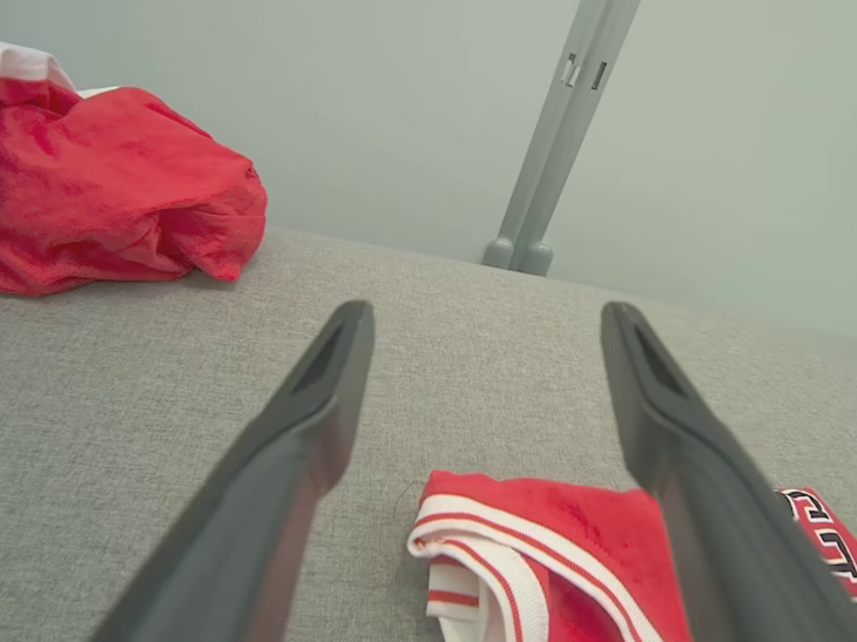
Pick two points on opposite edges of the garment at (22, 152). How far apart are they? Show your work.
Actual size: about 12.3 cm
Opposite edges: (5, 43), (46, 292)
Size in the image = sqrt((46 - 5)^2 + (292 - 43)^2) = 252 px
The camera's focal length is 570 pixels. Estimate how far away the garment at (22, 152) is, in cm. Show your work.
Distance from the camera = focal length * actual size / size in the image = 570 * 12.3 / 252 = 27.8 cm
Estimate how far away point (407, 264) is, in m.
0.420
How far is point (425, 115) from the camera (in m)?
0.700
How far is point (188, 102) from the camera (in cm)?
63.3
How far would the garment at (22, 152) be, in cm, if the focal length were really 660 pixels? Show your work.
Distance from the camera = focal length * actual size / size in the image = 660 * 12.3 / 252 = 32.2 cm
